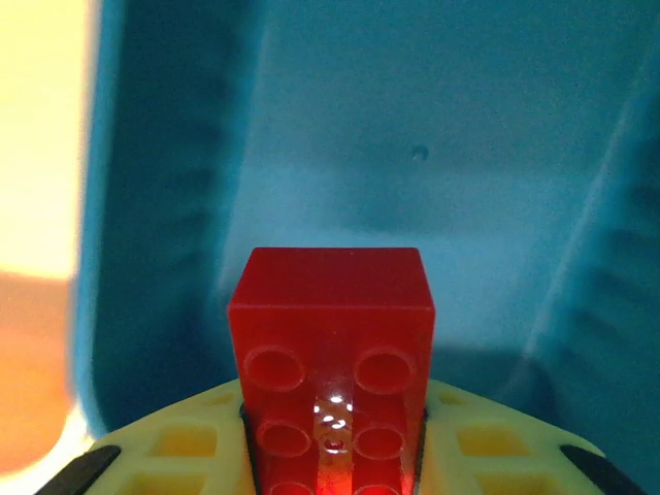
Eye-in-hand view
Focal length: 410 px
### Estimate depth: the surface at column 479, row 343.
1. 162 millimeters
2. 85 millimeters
1

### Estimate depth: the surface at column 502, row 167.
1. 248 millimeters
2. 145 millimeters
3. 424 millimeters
2

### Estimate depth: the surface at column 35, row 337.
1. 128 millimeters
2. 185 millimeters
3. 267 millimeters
2

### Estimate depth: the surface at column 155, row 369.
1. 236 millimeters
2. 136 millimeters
2

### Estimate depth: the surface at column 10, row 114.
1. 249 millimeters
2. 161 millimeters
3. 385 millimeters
2

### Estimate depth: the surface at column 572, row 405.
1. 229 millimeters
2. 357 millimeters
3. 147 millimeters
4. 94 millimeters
3

